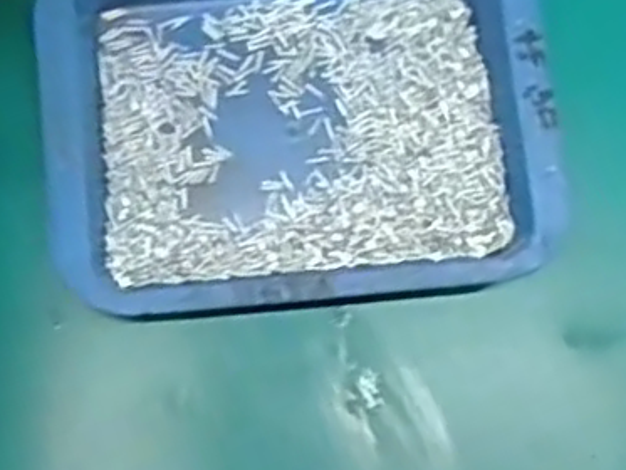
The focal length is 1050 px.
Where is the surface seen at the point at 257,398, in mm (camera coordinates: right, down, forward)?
(-21, 63, 404)

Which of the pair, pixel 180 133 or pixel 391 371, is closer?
pixel 180 133

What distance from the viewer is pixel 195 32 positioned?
35.1 cm

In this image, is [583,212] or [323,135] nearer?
[323,135]

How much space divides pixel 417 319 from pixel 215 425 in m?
0.087

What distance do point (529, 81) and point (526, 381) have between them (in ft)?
0.398

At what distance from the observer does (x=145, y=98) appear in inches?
13.52

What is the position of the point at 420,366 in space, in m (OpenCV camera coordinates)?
(0.041, 0.051, 0.404)

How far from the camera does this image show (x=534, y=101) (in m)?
0.334

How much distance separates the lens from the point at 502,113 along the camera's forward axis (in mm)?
343

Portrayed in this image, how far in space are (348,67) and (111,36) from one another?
3.15 inches

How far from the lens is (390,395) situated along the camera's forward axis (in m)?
0.405

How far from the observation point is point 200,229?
335mm

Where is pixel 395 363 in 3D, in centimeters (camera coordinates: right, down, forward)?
(3.2, 4.9, 40.5)

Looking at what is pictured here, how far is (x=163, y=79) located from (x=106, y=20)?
0.095ft

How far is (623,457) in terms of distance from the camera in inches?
15.46

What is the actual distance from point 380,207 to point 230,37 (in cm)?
7.7

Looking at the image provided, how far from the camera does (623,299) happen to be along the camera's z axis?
39.6cm

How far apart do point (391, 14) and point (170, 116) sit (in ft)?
0.271

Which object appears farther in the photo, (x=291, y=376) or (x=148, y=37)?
(x=291, y=376)

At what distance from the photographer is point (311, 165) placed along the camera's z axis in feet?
1.126
